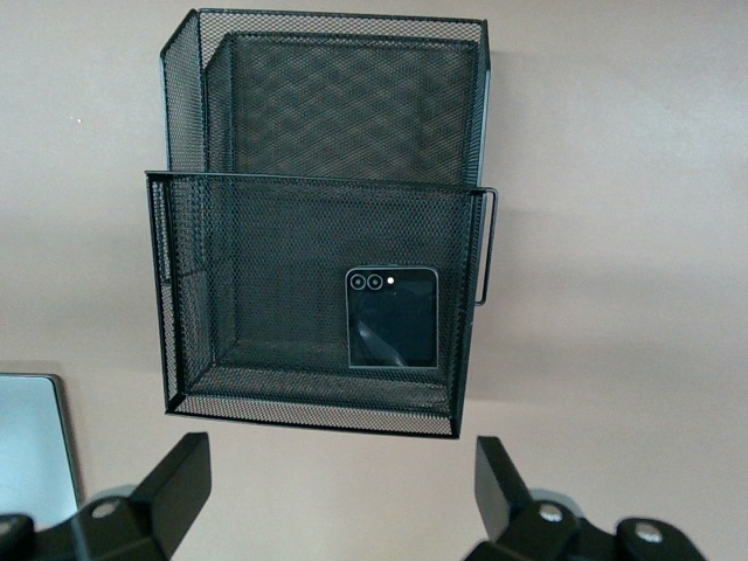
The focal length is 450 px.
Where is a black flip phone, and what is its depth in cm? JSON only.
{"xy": [390, 300], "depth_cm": 35.0}
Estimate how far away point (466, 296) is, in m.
0.358
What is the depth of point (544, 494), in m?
0.542
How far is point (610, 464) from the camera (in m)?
0.527
